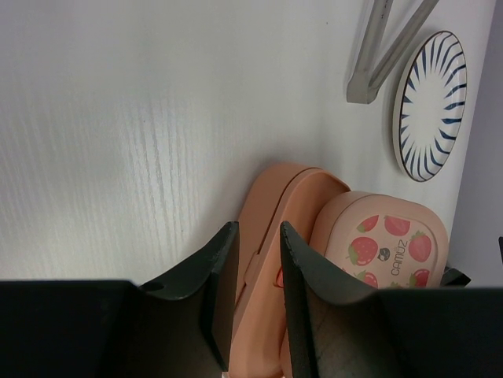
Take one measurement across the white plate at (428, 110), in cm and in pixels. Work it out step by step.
True size ≈ 20.0 cm
Opposite edges: (414, 179), (444, 30)
Size in pixels = √((444 - 414)² + (179 - 30)²) = 152 px
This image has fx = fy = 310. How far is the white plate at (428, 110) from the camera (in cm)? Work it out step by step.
Distance from the camera = focal length × true size / size in pixels = 310 × 20.0 / 152 = 40.8 cm
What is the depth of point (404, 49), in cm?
33.5
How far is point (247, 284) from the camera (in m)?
0.228
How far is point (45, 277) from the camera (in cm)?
18.7
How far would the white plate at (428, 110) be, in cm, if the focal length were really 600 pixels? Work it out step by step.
Distance from the camera = focal length × true size / size in pixels = 600 × 20.0 / 152 = 78.9 cm
